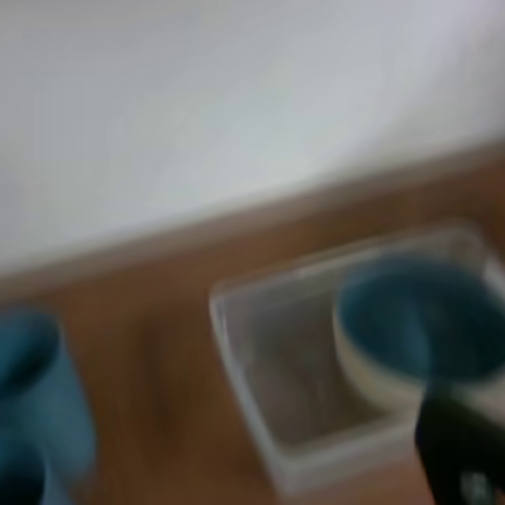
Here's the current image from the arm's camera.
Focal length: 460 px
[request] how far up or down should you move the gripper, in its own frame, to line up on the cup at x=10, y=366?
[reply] 20.0 cm down
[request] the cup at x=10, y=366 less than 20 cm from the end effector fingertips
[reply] No
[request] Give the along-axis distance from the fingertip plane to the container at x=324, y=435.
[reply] 26.4 cm
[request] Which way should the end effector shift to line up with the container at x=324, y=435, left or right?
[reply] Right
